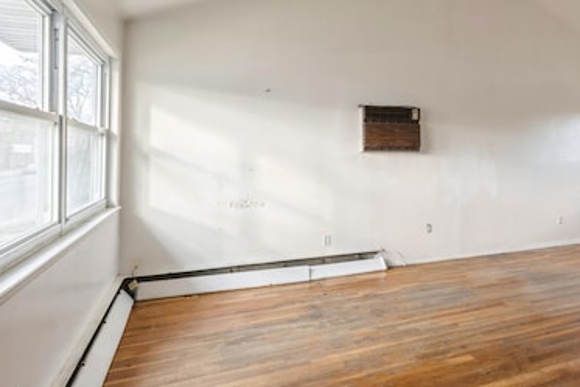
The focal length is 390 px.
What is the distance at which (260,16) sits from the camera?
13.2 feet

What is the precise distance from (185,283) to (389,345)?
2.11m

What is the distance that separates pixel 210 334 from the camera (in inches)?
124

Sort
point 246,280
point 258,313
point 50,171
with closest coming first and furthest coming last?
point 50,171, point 258,313, point 246,280

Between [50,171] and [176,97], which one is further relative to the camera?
[176,97]

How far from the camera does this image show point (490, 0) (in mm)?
4491

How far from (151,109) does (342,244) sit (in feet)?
7.77

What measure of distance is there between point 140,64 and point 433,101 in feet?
10.3

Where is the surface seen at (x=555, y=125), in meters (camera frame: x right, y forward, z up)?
(3.76, 4.86, 0.96)

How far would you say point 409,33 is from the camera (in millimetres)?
4356

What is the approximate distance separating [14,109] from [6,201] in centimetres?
38

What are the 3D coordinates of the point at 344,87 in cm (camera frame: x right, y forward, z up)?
(63, 427, 119)

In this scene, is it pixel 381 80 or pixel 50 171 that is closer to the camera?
pixel 50 171

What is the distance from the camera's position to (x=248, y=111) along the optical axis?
411 centimetres

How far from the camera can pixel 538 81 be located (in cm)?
474

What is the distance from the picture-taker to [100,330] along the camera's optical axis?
9.79 ft

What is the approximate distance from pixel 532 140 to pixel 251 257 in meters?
3.95

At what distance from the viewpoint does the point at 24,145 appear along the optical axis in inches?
80.3

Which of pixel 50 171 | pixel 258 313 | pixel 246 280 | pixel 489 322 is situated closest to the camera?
pixel 50 171

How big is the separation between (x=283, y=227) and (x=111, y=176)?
164 cm

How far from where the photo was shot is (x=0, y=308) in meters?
1.67

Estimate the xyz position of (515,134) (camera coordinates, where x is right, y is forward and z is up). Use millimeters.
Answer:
(3039, 4742, 788)
